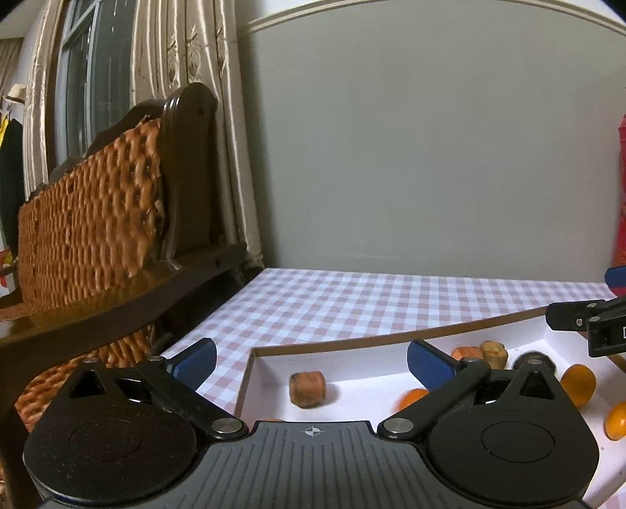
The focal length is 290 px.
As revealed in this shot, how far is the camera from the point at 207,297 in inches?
19.27

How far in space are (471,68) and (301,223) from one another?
1.491ft

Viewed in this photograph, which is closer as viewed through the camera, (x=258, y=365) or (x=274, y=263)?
(x=258, y=365)

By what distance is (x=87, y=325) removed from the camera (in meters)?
0.259

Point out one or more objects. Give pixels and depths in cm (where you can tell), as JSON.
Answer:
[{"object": "dark fruit", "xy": [522, 359]}, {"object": "wicker chair", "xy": [90, 219], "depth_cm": 55.1}, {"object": "blurred carrot chunk", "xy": [307, 389], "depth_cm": 22.7}, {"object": "shallow white box", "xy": [352, 342], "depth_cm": 24.8}]

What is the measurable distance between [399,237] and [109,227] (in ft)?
1.930

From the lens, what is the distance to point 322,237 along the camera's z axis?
0.584 meters

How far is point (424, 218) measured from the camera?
19.42 inches

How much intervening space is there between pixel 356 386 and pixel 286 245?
1.358ft

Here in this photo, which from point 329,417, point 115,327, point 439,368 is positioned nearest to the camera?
point 439,368

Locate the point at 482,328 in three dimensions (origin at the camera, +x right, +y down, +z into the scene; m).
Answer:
(0.165, 0.057, 0.249)

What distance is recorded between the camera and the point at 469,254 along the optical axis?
0.479 m

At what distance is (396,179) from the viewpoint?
1.606 ft

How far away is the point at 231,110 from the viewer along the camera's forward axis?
49.8 centimetres

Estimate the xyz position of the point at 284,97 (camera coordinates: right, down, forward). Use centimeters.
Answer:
(-5.7, -34.5, 51.0)

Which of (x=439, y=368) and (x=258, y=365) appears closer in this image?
(x=439, y=368)

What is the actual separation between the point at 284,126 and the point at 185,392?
0.561m

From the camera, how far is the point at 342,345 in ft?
0.815
